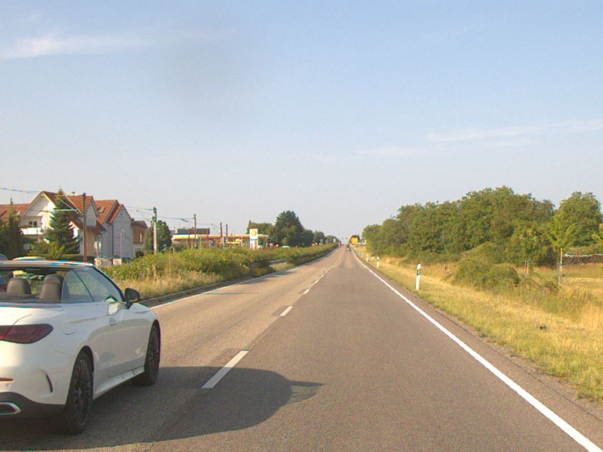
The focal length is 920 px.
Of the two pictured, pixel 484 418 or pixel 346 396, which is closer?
pixel 484 418

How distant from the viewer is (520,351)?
14.9m

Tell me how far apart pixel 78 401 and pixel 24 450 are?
56.8 inches

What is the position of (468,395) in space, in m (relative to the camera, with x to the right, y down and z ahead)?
(1.84, 1.78, 10.09)

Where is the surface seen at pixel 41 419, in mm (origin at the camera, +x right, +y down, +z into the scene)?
(-1872, 1335, 6789)

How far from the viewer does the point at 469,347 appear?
15.2 meters

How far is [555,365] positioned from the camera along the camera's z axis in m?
12.4

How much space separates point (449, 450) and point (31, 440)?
10.3 ft

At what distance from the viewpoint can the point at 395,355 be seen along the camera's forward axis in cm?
1395

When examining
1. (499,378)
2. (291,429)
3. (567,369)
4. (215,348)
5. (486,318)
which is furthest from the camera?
(486,318)

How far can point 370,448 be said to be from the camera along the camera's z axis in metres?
7.28

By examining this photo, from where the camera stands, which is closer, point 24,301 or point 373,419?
point 24,301

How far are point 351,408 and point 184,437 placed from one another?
197 centimetres

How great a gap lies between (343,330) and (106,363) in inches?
397

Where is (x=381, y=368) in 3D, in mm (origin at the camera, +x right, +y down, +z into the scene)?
(1072, 1819, 12250)

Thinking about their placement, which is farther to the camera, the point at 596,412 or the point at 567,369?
the point at 567,369

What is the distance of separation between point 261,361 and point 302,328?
5.77 meters

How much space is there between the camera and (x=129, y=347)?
30.7ft

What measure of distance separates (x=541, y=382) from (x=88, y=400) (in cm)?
561

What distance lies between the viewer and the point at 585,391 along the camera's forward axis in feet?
34.9

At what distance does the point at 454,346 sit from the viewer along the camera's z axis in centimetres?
1525

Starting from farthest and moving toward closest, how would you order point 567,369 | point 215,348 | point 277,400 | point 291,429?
1. point 215,348
2. point 567,369
3. point 277,400
4. point 291,429

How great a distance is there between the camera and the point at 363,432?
7.98 metres
